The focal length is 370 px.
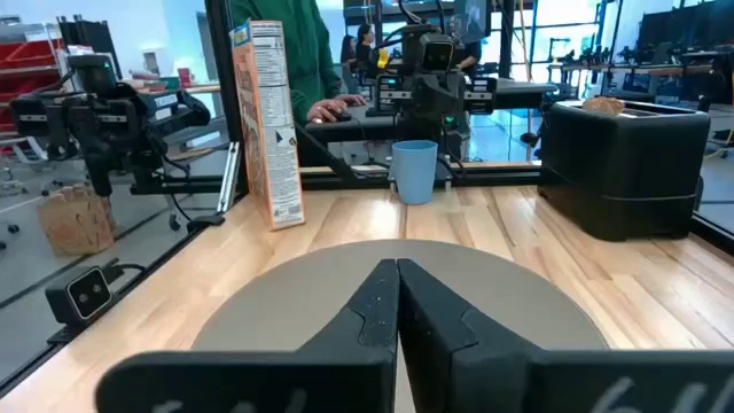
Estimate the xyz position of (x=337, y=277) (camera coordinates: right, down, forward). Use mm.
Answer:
(-32, 81, 448)

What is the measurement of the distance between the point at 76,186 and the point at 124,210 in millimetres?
467

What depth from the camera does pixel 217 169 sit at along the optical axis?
0.896 meters

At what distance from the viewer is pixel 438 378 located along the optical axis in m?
0.067

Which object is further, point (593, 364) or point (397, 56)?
point (397, 56)

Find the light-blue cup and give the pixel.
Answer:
(413, 171)

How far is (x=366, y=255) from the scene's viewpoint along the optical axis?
494 mm

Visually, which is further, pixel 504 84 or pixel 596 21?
pixel 596 21

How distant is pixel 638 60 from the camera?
4.694m

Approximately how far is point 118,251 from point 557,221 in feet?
9.293

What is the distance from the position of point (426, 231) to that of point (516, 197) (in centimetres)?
22.1

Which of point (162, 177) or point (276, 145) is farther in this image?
point (162, 177)

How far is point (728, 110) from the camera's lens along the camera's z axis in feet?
13.551

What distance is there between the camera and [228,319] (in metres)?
0.382

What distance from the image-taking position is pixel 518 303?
387 millimetres

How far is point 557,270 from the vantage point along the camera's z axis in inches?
17.46

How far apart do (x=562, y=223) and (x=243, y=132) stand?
22.54 inches

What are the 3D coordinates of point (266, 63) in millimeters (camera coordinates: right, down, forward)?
(-132, -198, 504)
